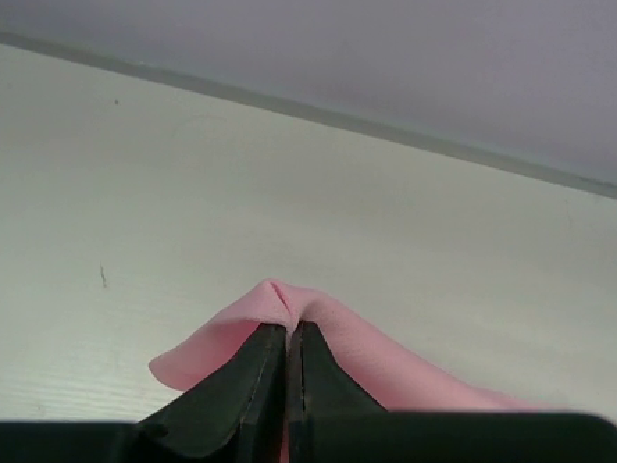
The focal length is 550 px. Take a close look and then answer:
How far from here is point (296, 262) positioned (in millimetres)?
400

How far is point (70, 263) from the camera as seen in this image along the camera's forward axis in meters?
0.358

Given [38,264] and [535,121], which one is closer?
[38,264]

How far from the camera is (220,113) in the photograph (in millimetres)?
465

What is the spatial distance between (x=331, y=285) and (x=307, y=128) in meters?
0.153

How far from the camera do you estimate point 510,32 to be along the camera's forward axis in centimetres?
44.0

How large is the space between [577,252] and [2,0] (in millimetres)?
534

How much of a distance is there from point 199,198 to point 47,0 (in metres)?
0.215

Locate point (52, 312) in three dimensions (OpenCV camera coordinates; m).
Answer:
(-0.161, 0.051, 0.337)

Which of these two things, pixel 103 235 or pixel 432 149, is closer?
pixel 103 235

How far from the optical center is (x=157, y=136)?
17.12 inches

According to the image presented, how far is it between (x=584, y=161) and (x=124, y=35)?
1.467 feet

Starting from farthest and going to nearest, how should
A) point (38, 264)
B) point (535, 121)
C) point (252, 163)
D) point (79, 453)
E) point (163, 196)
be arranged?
point (535, 121), point (252, 163), point (163, 196), point (38, 264), point (79, 453)

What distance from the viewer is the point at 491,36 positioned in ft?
1.455

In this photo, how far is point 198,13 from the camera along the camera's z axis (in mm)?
452

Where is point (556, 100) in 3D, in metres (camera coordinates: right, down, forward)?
(0.220, -0.115, 0.487)

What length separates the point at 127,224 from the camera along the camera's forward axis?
384 mm

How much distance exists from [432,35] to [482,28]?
1.53 inches

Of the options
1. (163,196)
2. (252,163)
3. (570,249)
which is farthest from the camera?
(570,249)

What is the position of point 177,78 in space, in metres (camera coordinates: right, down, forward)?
(-0.114, -0.132, 0.482)

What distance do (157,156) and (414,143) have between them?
232 millimetres

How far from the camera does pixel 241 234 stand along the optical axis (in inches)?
15.83

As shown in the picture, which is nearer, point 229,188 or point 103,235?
point 103,235
